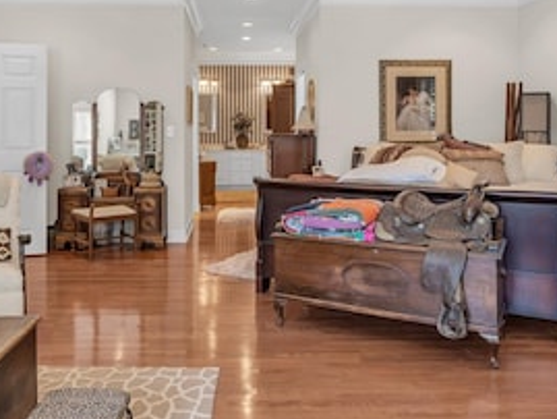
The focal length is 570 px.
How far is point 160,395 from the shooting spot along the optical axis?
2.96 meters

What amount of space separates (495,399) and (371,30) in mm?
4302

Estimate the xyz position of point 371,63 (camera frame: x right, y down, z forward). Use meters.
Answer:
(1.01, -1.64, 6.28)

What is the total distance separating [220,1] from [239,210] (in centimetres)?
363

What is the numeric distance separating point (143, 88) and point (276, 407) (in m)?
4.26

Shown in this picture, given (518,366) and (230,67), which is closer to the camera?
(518,366)

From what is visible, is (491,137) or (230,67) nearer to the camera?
(491,137)

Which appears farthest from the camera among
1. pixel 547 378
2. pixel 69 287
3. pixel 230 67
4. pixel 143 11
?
pixel 230 67

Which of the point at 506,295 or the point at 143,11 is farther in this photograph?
the point at 143,11

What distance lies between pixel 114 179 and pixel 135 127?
2.01 ft

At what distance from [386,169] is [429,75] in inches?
80.7

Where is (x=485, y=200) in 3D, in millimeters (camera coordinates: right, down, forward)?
(1270, -86, 3697)

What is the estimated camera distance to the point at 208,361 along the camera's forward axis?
3399mm

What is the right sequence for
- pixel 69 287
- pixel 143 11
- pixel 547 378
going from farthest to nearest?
pixel 143 11
pixel 69 287
pixel 547 378

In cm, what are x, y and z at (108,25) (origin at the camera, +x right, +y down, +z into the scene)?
(-189, -204, 600)

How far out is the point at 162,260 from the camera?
18.9 feet

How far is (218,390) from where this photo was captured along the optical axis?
305cm

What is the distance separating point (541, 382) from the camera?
3.28m

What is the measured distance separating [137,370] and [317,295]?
1247 mm

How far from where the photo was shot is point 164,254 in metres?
6.01

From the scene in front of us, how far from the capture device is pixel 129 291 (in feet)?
15.4

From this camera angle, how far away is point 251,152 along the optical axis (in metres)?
11.4

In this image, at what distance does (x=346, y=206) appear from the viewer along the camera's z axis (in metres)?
3.89
